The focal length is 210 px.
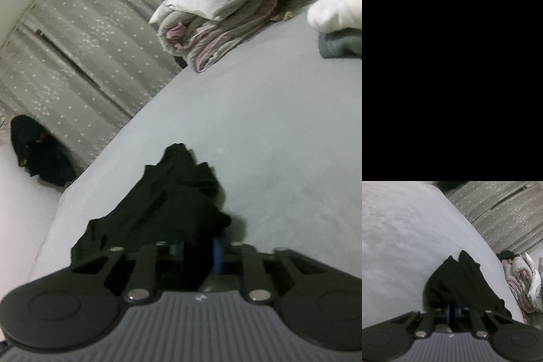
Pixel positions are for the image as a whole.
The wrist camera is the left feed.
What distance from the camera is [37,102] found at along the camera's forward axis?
1951mm

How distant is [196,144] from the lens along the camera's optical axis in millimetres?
297

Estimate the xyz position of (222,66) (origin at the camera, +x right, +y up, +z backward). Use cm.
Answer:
(11.3, 32.8, -52.0)

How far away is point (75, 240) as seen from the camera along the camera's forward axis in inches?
19.86

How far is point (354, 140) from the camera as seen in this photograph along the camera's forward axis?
0.111 metres

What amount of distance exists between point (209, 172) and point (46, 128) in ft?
8.656

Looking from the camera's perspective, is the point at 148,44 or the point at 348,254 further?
the point at 148,44

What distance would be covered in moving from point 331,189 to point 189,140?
25.2 centimetres

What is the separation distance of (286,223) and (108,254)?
0.358ft

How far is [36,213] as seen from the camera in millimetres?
1839

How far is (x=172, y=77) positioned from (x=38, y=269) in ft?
6.999

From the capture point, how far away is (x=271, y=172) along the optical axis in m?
0.161

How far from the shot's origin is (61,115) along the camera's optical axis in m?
2.098

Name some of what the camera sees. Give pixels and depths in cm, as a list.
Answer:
- curtains (86, 84): 198.3 cm
- bed sheet (295, 125): 17.1 cm

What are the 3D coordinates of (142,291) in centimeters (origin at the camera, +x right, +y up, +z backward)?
(-1.3, -3.4, -5.8)

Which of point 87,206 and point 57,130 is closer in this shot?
point 87,206

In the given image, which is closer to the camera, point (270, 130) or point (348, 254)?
point (348, 254)

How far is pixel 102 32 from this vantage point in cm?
169.8
